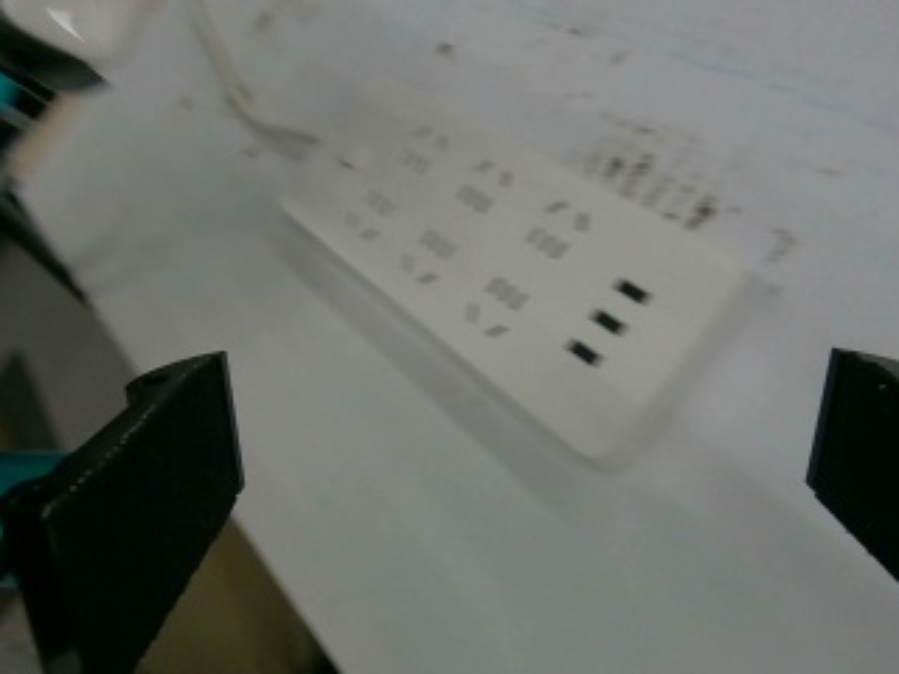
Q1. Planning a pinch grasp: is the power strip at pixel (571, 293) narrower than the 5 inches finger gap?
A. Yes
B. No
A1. A. Yes

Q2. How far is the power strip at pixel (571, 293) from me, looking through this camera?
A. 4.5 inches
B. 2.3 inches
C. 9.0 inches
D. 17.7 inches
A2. C. 9.0 inches

